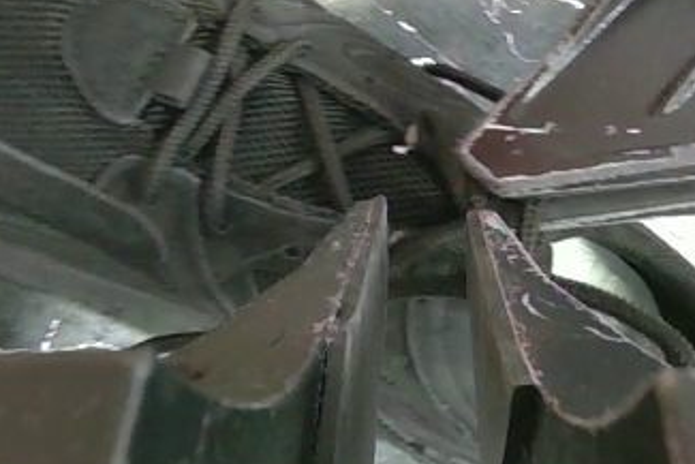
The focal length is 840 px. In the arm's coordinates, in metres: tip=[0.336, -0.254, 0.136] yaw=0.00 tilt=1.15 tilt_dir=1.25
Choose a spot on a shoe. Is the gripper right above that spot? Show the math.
Shoe: pixel (69, 84)
Where the gripper would land: (196, 240)
Offset right in the picture ~ -0.053 m
Offset up in the picture ~ 0.027 m
Picture right, in the arm's axes = (cos(yaw), sin(yaw)) = (cos(0.00), sin(0.00)) = (1.000, 0.000)
Picture up, in the arm's axes = (-sin(yaw), cos(yaw)) = (0.000, 1.000)
Move = offset right * picture right + offset up * picture up = -0.053 * (1.000, 0.000) + 0.027 * (0.000, 1.000) = (-0.053, 0.027) m
Goal = tip + move = (0.336, -0.254) + (-0.053, 0.027) = (0.283, -0.227) m
Distance to move = sqrt((-0.053)**2 + 0.027**2) = 0.059 m
Lined up (within 0.02 m)? 0.059 >= 0.02, so no
